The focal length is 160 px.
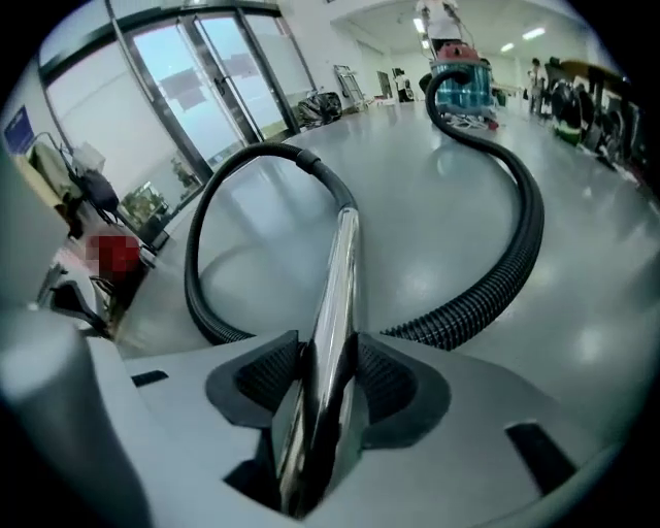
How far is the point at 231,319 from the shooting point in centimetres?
22.4

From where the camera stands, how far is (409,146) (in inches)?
17.14

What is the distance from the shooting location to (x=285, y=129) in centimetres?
207.2

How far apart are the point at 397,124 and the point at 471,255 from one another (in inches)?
41.71

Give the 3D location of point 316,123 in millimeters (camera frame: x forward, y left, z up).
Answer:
(2111, 157, 2217)

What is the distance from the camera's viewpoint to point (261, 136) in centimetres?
179.2

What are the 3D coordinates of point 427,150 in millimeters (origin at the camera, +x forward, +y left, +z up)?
(385, -322, 340)

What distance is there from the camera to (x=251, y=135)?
1.690 m

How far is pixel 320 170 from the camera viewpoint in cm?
32.0

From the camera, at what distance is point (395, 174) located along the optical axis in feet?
1.102

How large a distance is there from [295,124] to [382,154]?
8.511ft

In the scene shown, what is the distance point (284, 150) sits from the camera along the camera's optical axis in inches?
13.37

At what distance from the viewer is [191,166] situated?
1.281 meters

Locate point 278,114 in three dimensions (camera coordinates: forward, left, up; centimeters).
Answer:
(189.9, 73.4, 224.7)

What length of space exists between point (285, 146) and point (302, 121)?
9.254 feet
